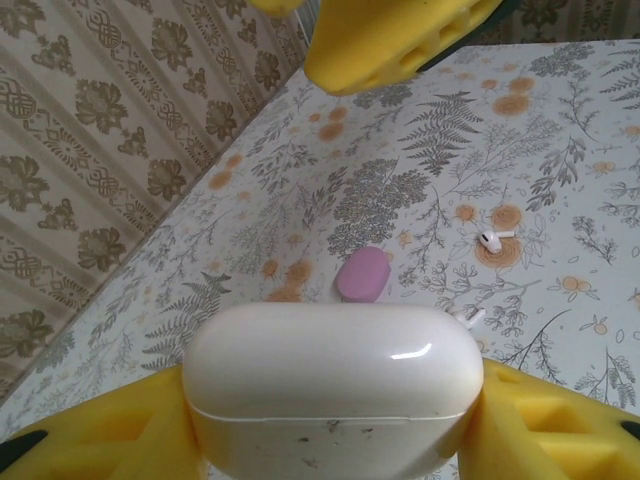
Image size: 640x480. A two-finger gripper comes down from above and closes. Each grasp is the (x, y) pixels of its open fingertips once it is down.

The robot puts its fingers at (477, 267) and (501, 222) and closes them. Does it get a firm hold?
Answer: Yes

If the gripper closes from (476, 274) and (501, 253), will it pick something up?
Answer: No

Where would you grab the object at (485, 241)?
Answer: [[477, 254], [505, 233]]

